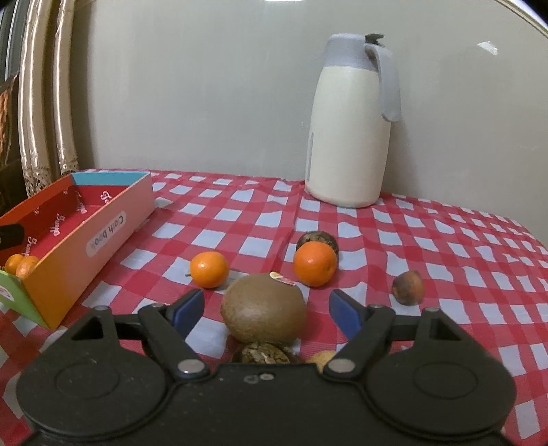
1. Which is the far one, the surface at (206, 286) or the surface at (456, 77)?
surface at (456, 77)
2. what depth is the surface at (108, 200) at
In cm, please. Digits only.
33.7
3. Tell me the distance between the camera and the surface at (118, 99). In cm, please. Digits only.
50.1
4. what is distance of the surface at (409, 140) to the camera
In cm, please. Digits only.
41.7
